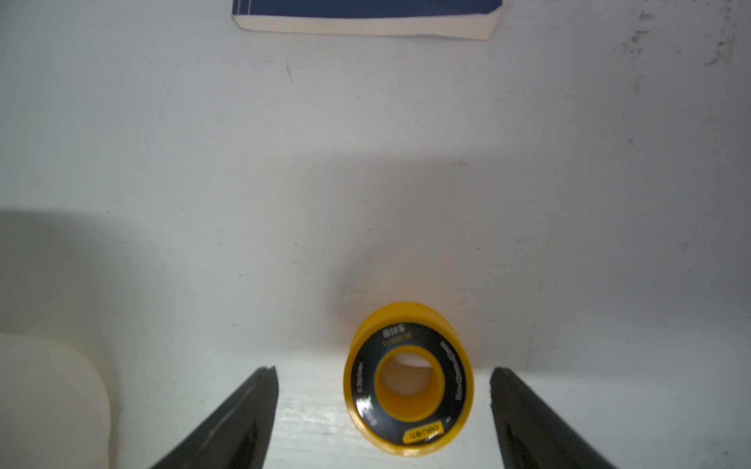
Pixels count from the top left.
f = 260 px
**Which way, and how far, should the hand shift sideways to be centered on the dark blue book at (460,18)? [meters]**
right 0.037 m

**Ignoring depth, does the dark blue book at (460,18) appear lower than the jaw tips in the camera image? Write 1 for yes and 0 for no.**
0

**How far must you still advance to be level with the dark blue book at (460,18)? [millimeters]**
89 mm

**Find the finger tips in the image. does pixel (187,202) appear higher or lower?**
higher

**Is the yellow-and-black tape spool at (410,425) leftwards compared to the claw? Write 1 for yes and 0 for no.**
0

